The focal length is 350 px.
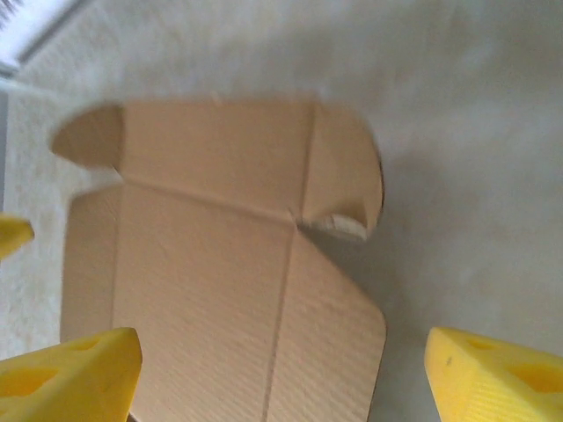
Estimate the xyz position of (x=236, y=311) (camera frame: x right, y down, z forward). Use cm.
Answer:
(-2.2, 4.7, 16.6)

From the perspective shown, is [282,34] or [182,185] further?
[282,34]

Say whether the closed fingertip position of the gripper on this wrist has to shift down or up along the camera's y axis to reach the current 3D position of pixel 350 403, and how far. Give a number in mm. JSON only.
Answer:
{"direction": "down", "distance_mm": 35}

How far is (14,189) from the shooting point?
574 millimetres

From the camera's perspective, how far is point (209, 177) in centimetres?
17.9

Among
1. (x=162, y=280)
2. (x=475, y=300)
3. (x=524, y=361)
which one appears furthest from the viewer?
(x=162, y=280)

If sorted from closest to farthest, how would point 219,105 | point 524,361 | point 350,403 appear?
point 524,361, point 350,403, point 219,105

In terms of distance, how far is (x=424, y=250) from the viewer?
0.538 feet

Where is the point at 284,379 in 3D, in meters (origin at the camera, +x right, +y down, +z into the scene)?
(0.001, 0.070, 0.147)

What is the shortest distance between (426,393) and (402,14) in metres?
0.187

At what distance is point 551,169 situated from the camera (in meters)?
0.135

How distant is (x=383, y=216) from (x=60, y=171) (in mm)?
446

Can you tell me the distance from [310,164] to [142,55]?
0.902ft

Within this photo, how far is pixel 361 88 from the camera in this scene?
18.8 centimetres

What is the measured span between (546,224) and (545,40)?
7.5 centimetres

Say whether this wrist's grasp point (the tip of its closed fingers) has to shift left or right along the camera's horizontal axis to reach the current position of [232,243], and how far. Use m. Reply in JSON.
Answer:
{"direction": "left", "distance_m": 0.025}

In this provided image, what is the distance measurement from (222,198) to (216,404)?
0.103 meters

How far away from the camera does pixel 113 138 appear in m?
0.218

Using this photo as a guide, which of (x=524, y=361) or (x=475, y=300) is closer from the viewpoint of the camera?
(x=524, y=361)

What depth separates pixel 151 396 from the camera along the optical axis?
206mm

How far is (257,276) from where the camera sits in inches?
6.27

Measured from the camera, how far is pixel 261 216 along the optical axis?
15.9 cm

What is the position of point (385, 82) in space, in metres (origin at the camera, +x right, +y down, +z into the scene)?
(0.054, -0.069, 0.180)

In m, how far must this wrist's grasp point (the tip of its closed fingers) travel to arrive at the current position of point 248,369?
0.077

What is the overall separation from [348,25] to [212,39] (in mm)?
123

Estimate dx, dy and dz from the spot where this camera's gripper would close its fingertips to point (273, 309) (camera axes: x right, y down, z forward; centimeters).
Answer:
(-0.4, 0.6, 6.0)

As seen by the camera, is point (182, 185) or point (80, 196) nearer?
point (182, 185)
